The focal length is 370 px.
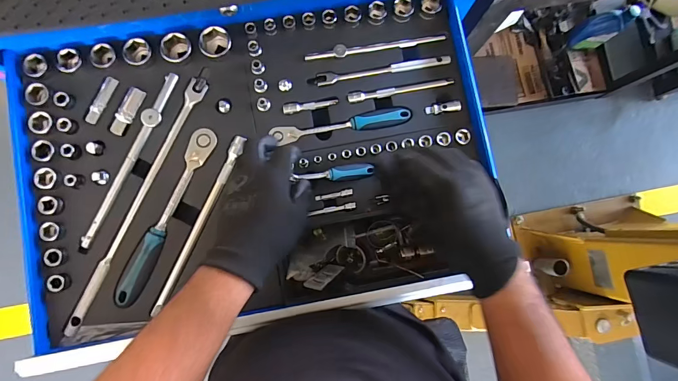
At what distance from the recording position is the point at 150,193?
476 millimetres

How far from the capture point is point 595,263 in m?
1.155

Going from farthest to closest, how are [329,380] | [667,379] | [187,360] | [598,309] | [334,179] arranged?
[667,379]
[598,309]
[334,179]
[187,360]
[329,380]

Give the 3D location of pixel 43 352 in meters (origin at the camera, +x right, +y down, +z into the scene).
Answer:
(-0.356, 0.195, 0.441)

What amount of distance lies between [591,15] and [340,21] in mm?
1373

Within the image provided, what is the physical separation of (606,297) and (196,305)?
1280 mm

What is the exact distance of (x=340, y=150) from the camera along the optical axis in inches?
18.87

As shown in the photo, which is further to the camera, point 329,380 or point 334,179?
point 334,179

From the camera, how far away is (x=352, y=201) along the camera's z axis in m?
0.478

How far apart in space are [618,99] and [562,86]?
0.280m

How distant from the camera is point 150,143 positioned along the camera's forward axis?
0.482m

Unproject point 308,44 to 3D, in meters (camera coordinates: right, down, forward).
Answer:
(-0.044, -0.206, 0.514)

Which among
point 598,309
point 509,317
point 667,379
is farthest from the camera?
point 667,379

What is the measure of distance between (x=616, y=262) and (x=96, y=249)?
1320 millimetres

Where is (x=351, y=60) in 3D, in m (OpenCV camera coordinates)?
(0.018, -0.179, 0.502)

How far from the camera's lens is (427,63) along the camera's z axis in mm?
511

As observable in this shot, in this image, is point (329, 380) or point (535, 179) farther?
point (535, 179)

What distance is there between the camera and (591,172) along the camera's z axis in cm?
139.9

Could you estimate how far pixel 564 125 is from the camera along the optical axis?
1.398m

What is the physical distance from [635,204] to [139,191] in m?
1.692

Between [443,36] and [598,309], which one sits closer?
[443,36]

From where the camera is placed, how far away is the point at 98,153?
476 millimetres

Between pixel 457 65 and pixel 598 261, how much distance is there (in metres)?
0.996
